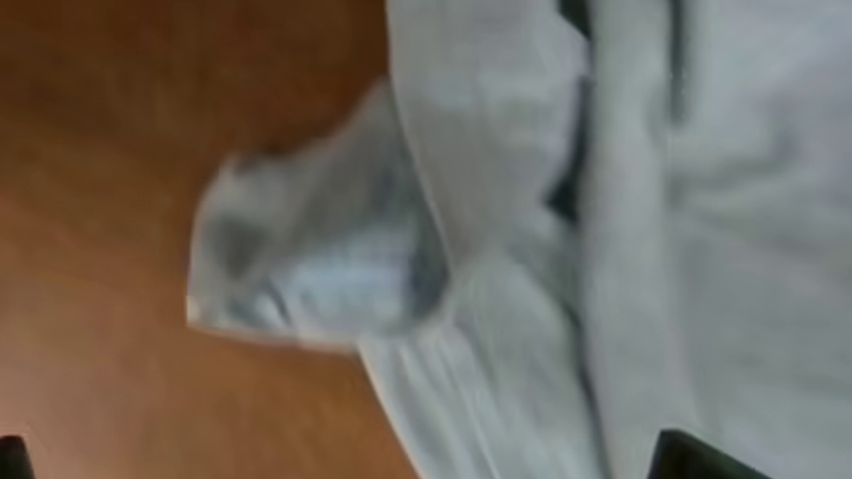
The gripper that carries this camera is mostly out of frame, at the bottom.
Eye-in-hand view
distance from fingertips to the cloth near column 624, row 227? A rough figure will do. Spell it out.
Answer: ten centimetres
